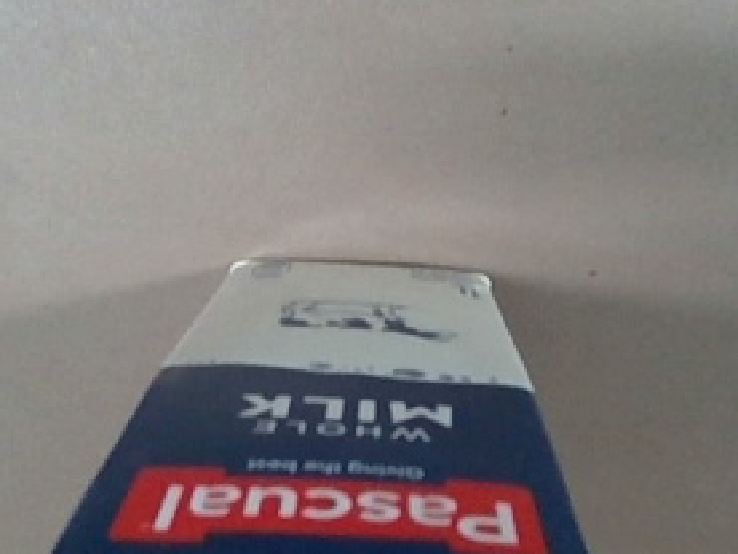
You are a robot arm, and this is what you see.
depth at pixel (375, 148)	29.7 cm
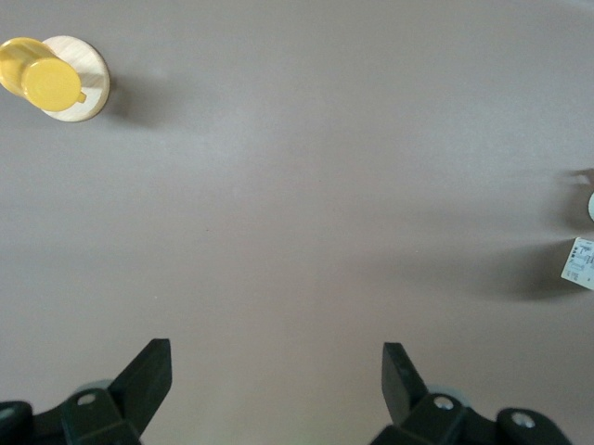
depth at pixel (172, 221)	61.3 cm
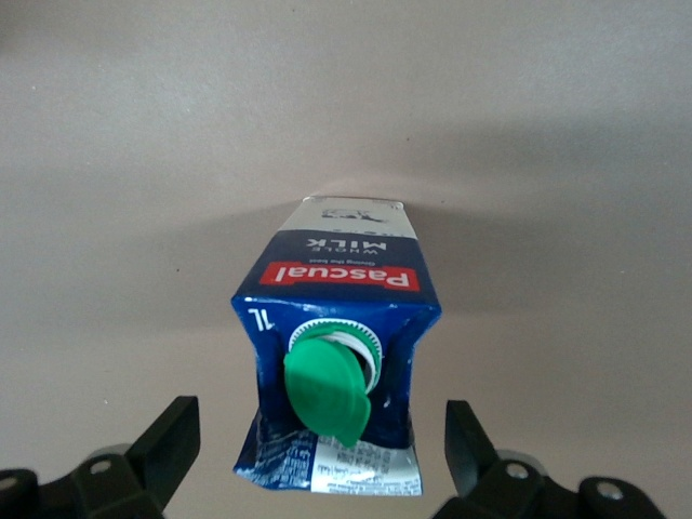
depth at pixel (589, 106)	29.1 cm
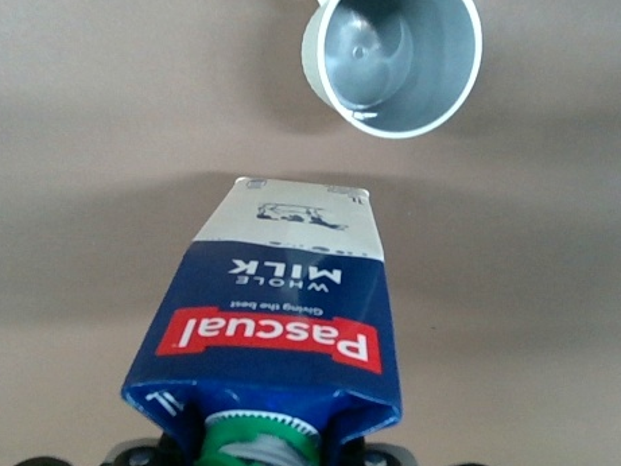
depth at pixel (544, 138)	37.7 cm
